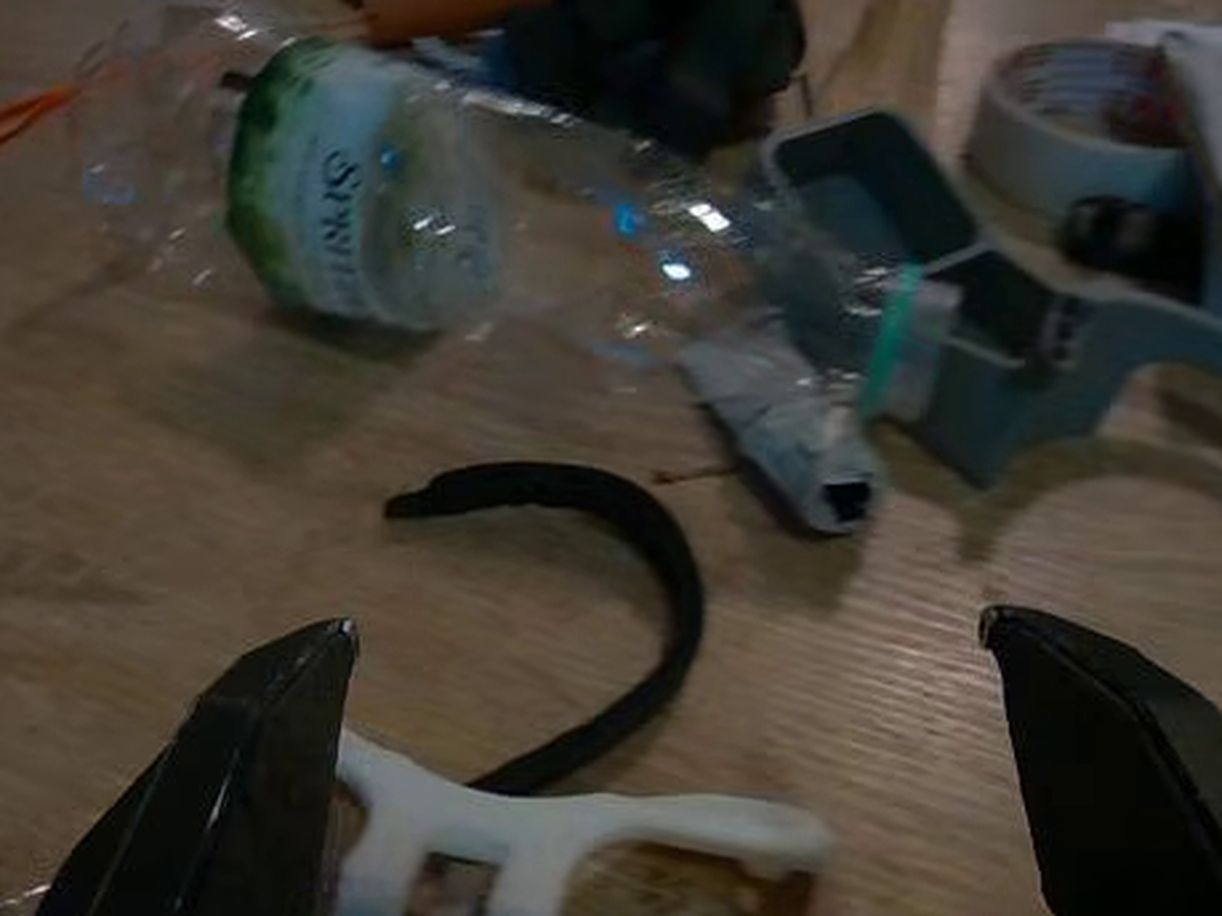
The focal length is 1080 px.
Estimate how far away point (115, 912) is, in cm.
6.8
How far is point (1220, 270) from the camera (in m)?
0.299
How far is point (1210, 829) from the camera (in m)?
0.072
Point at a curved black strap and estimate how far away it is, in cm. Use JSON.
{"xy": [682, 603], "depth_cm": 24.1}
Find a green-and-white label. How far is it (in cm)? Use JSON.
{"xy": [398, 201], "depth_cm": 27.9}
